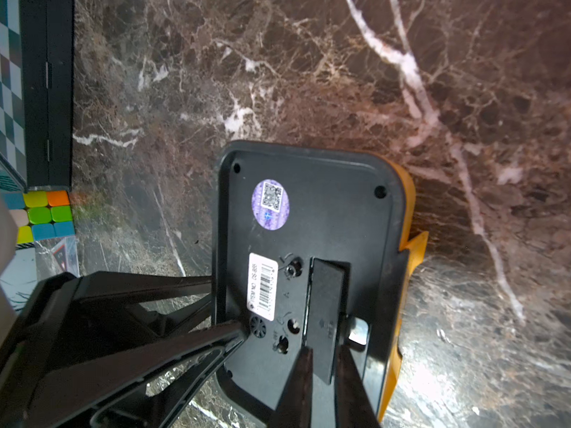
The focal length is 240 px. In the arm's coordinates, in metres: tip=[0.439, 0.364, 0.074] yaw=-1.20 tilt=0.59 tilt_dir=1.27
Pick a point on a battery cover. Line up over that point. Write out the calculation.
Battery cover: at (327, 296)
Where the gripper would land: (336, 338)
Error right in the picture ~ -0.005 m
Error up in the picture ~ 0.017 m
Picture right, in the arm's axes = (cos(yaw), sin(yaw)) = (cos(-1.20), sin(-1.20)) = (0.362, -0.932)
Picture up, in the arm's axes = (-sin(yaw), cos(yaw)) = (0.932, 0.362)
Move = error right * picture right + error up * picture up = -0.005 * (0.362, -0.932) + 0.017 * (0.932, 0.362) = (0.014, 0.011) m
Target = tip + move = (0.439, 0.364) + (0.014, 0.011) = (0.453, 0.375) m
Distance to move = sqrt(0.014**2 + 0.011**2) = 0.018 m
Lined up already (within 0.02 m)? 0.018 < 0.02, so yes
